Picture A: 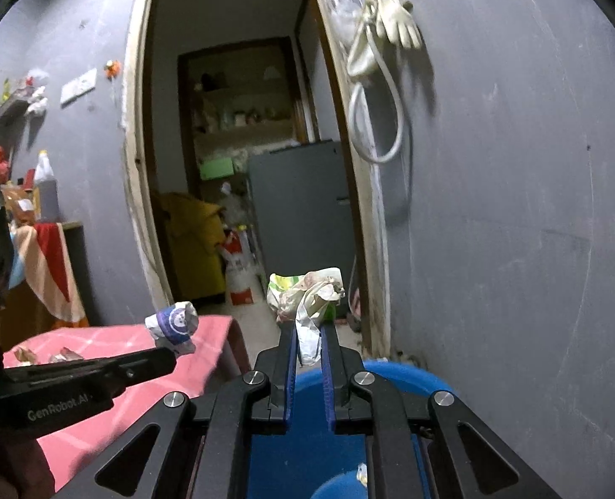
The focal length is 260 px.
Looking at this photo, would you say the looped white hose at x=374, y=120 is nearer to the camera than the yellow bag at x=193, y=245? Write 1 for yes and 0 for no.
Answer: 1
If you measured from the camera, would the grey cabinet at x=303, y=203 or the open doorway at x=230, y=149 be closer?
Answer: the grey cabinet
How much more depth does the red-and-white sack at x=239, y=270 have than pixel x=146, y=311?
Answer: 0.93 m
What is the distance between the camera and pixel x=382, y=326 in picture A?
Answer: 0.88 m
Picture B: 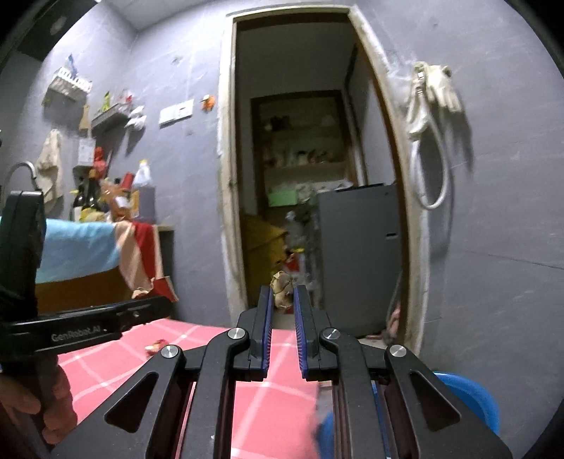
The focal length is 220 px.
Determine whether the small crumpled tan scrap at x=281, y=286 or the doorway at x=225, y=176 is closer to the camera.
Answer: the small crumpled tan scrap
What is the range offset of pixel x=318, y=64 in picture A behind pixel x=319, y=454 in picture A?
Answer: 1.03 m
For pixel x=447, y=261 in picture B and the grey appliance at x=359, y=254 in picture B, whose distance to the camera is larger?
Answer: the grey appliance at x=359, y=254 in picture B
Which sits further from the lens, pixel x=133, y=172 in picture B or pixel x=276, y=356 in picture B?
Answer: pixel x=133, y=172 in picture B
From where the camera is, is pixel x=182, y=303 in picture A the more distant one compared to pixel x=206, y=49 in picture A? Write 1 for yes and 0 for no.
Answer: 0
